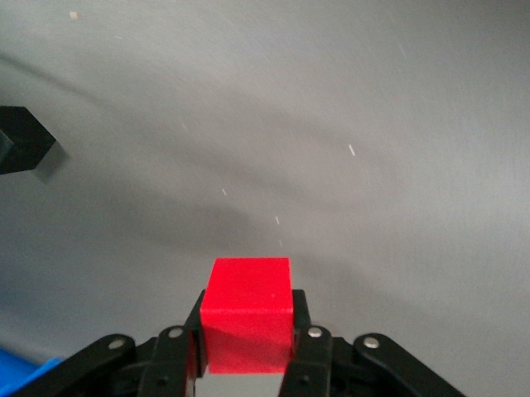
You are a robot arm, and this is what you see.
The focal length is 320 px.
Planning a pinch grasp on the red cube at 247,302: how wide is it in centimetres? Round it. I'd say 3 centimetres.
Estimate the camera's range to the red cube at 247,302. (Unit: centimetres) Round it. Depth: 12 centimetres.
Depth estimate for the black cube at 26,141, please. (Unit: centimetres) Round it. Around 23 centimetres.
